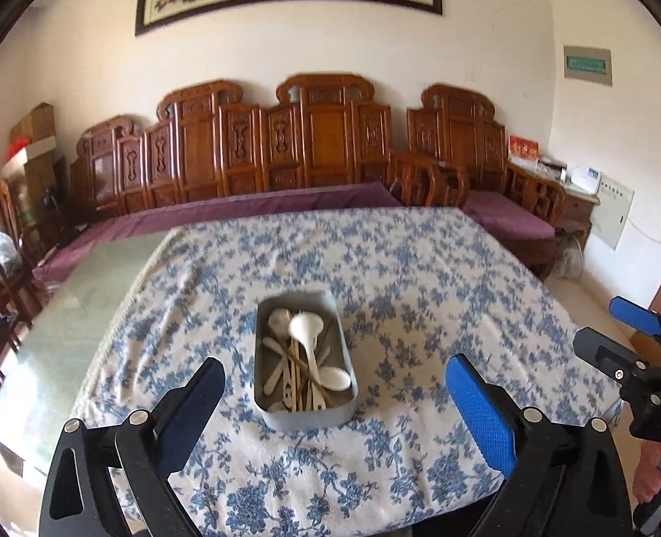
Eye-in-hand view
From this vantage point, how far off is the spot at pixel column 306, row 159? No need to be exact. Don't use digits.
Four feet
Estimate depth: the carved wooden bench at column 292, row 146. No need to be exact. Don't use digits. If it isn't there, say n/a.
Four feet
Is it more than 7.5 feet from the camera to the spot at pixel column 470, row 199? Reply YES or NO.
NO
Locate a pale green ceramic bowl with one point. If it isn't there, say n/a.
n/a
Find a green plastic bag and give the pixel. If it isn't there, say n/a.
n/a
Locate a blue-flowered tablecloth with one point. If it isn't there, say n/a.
column 426, row 289
